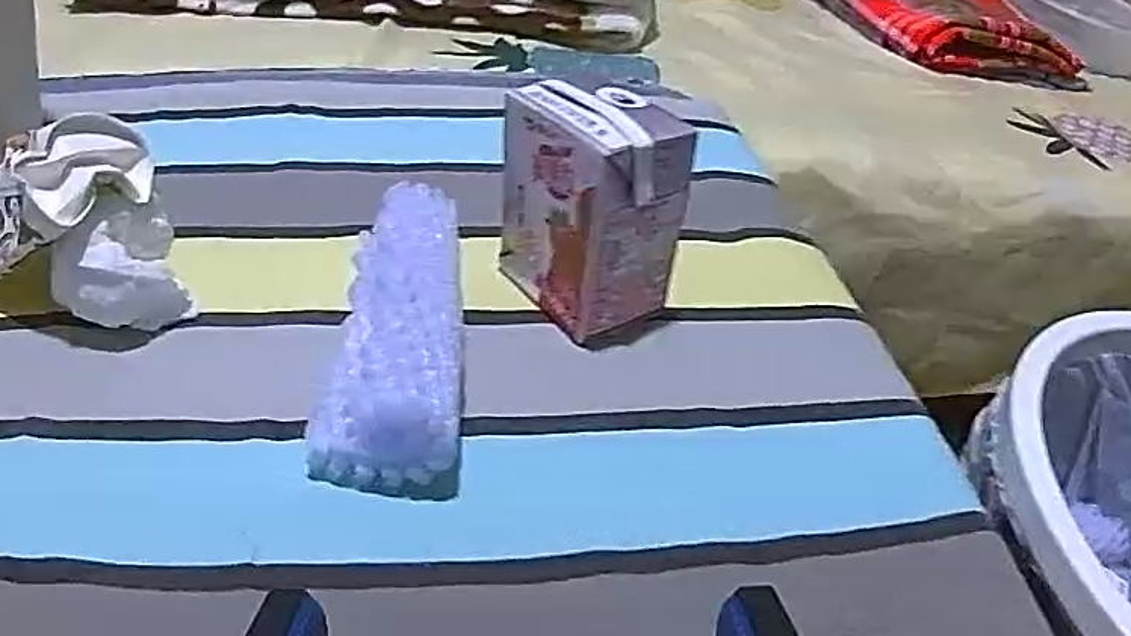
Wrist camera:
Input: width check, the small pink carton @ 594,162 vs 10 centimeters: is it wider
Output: No
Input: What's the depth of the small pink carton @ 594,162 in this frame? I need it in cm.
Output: 25.9 centimeters
